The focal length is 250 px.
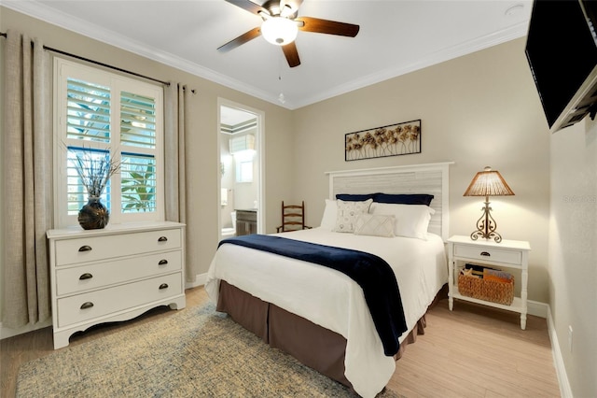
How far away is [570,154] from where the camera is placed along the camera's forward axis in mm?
1443

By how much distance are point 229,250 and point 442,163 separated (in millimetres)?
2512

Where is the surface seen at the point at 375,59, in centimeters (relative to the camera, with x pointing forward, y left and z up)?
(306, -93, 169)

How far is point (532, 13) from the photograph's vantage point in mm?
969

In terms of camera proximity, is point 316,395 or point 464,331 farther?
point 464,331

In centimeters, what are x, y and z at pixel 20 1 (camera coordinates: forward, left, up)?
(209, 231, 163)

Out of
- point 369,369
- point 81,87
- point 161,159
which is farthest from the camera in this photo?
point 161,159

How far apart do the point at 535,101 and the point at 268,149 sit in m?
3.31

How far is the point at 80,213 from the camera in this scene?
7.17ft

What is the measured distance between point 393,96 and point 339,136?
0.94 meters

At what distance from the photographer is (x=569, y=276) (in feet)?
4.58

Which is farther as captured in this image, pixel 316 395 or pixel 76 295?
pixel 76 295

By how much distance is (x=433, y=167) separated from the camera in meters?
2.98

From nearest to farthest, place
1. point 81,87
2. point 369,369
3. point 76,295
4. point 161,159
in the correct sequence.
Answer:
1. point 369,369
2. point 76,295
3. point 81,87
4. point 161,159

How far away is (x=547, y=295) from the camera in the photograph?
7.78 feet

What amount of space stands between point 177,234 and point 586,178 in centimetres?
300

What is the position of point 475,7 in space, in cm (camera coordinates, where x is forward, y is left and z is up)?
(220, -154, 166)

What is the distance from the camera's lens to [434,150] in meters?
3.03

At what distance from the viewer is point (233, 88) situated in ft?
12.1

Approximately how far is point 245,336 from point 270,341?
0.86 ft

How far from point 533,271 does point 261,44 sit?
3601 millimetres

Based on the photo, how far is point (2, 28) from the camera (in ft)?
6.73

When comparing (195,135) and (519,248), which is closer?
(519,248)
